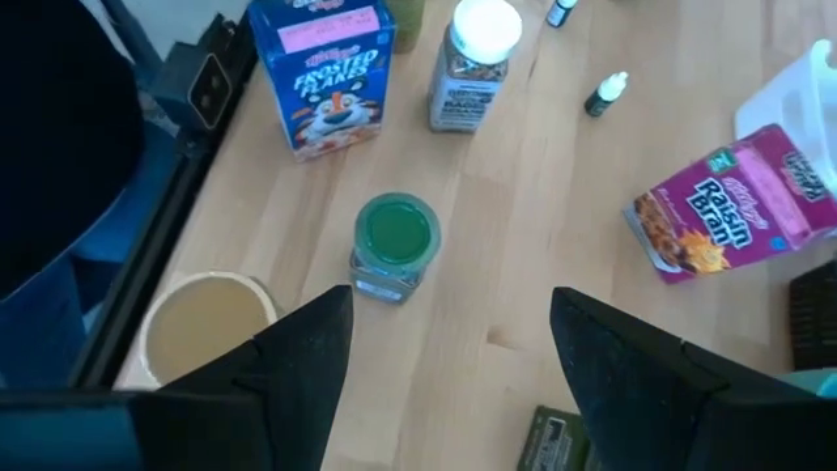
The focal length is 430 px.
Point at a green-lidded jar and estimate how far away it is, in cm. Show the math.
Pixel: (391, 242)
Edges: (355, 234), (433, 258)
Size in pixels = sqrt((433 - 355)^2 + (258 - 234)^2) = 82 px
True size: about 4.1 cm
Depth = focal length * true size / size in pixels = 430 * 4.1 / 82 = 21.5 cm
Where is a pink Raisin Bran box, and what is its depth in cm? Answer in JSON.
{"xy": [733, 203], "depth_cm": 26.1}
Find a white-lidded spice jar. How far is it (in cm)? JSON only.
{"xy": [474, 59], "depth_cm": 27.2}
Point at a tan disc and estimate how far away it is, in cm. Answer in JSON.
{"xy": [209, 326], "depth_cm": 18.9}
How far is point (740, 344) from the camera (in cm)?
34.1
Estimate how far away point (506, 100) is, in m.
0.380
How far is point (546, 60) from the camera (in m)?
0.400
